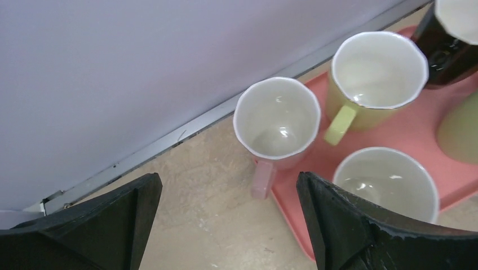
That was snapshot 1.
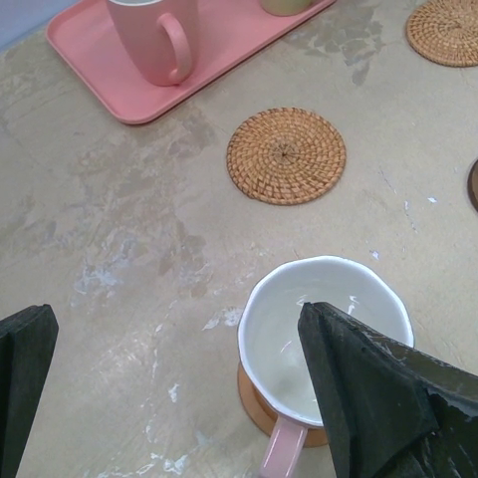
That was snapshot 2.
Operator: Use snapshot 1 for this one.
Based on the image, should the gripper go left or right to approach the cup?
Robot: right
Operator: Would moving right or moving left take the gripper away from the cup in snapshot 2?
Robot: right
